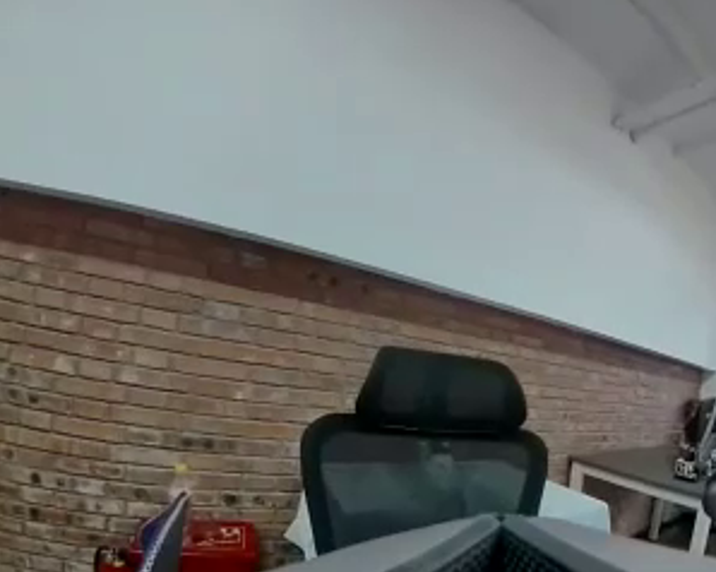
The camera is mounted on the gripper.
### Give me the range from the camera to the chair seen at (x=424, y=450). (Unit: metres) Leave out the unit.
0.6

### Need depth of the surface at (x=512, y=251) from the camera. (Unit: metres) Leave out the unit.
1.4

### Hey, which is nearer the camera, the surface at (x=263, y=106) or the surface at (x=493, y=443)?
surface at (x=493, y=443)

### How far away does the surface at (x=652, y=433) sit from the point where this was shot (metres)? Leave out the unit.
1.7

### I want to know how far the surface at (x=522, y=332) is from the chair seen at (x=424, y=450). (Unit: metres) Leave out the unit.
1.0

